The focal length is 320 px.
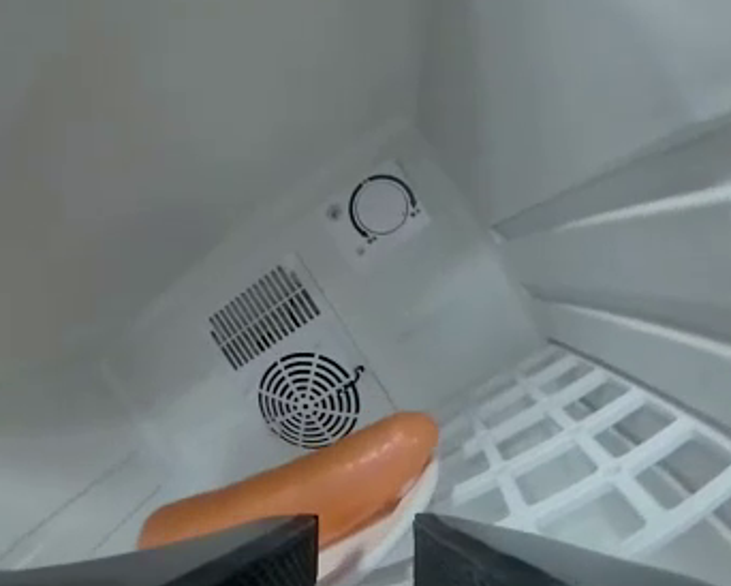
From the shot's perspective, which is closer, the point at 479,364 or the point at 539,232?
the point at 539,232

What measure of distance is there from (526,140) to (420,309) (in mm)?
135

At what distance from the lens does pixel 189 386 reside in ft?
0.84

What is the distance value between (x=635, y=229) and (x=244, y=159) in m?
0.17

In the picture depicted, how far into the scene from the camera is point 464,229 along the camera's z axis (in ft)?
0.72

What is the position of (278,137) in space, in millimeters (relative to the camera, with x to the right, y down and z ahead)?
(-44, -80, 161)

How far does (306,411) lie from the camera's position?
235 mm

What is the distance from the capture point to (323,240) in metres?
0.23

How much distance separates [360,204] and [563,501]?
0.21 meters

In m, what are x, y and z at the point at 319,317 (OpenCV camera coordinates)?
(-0.034, 0.018, 0.238)

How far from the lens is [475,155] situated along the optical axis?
16.5 centimetres

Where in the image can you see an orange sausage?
(293, 488)

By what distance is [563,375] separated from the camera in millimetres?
158

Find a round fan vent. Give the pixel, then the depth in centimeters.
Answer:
[308, 398], 23.5 centimeters

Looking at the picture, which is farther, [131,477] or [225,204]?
[131,477]

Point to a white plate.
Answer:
(400, 514)

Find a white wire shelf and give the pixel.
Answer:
(605, 443)

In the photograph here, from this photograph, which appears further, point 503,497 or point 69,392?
point 69,392

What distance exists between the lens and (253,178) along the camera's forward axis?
183mm

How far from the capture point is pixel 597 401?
12.3 centimetres

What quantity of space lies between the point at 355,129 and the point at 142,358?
0.26 metres
